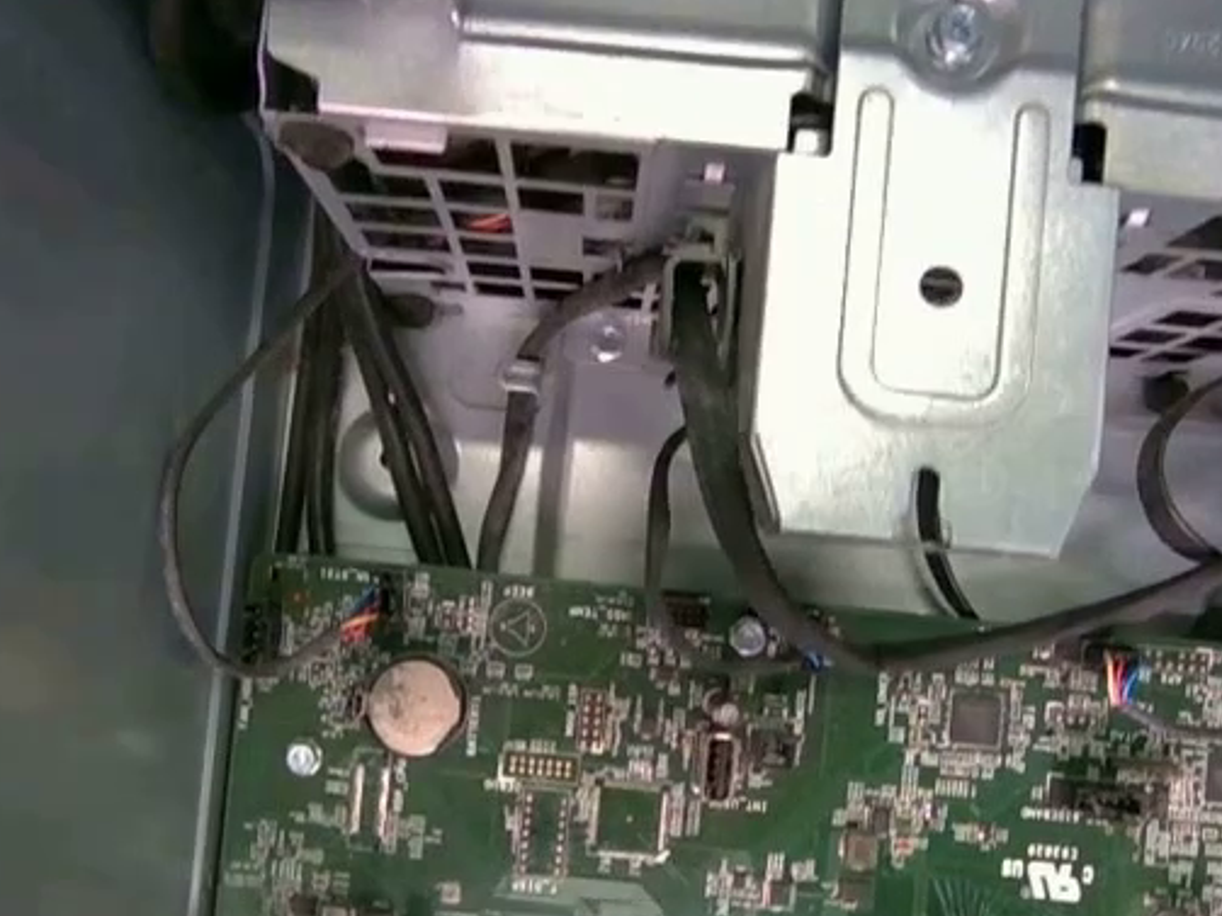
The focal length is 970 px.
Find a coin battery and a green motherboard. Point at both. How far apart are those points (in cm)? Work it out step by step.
Coin battery: at (414, 698), depth ≈ 20.6 cm
Green motherboard: at (873, 766), depth ≈ 21.3 cm
Offset in the image plane ≈ 10.2 cm
Depth offset = 21.3 - 20.6 = 0.7 cm
Straight-line distance = sqrt(offset in the image plane^2 + depth offset^2) = sqrt(10.2^2 + 0.7^2) = 10.2 cm
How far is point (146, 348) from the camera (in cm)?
16.0
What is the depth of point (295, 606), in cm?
21.2
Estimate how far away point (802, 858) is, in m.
0.212
